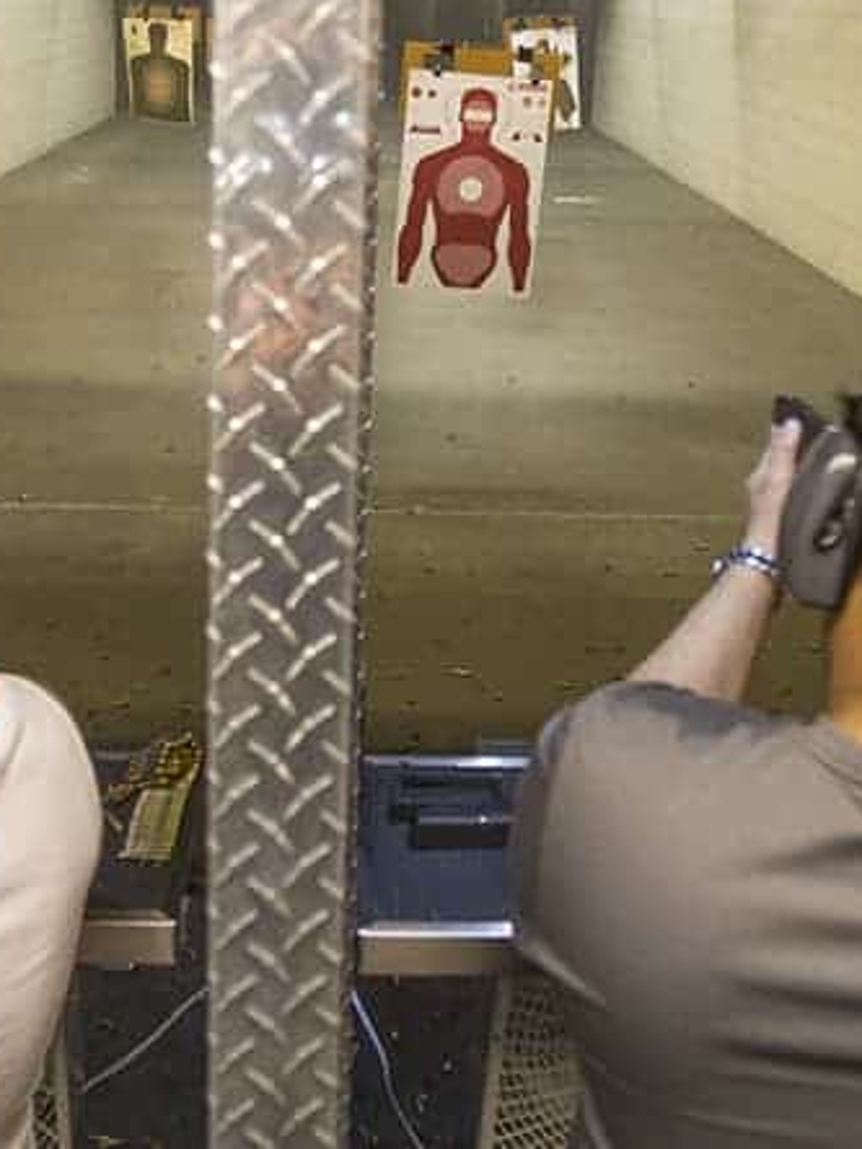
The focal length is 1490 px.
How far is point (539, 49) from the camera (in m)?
4.875
